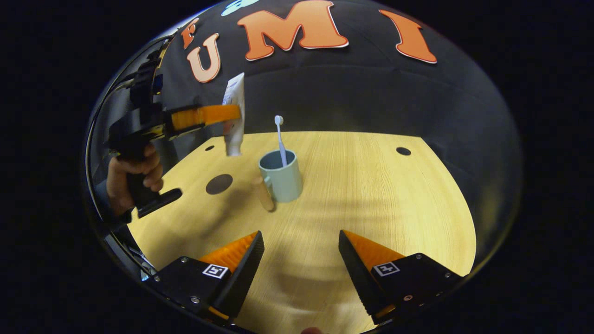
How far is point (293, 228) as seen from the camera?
0.838 ft

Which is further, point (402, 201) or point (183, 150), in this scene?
point (183, 150)

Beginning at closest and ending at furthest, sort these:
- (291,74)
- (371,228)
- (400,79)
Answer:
(371,228) → (400,79) → (291,74)

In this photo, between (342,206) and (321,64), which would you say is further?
(321,64)

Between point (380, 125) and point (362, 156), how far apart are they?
20.7 cm

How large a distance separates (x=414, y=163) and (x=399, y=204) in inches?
7.49

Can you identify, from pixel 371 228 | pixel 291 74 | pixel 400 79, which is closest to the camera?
pixel 371 228

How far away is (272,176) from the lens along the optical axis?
269 mm

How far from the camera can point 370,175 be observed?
33.6cm

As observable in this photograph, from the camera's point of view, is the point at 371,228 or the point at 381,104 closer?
the point at 371,228

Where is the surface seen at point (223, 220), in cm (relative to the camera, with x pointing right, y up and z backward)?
(-16.4, -12.5, -28.3)

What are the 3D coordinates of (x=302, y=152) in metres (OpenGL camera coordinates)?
(0.015, 0.067, -0.470)

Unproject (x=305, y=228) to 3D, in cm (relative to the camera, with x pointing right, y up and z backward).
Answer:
(1.4, -12.0, -25.1)

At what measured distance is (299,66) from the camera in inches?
16.56

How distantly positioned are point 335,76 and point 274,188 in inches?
18.44

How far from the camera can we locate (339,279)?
15.9cm

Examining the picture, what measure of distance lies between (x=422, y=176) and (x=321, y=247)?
1.083ft

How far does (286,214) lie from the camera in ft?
0.933

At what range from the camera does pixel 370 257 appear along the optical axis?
0.274ft

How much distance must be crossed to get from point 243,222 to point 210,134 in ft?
2.469

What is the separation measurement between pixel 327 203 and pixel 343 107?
40.8 centimetres

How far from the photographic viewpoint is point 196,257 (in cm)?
19.8

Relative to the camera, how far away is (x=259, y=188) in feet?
0.803
